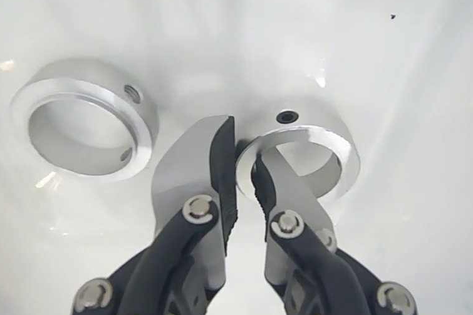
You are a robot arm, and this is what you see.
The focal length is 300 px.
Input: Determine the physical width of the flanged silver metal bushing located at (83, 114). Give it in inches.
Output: 1.8
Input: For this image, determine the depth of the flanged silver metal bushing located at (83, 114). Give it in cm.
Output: 10.8
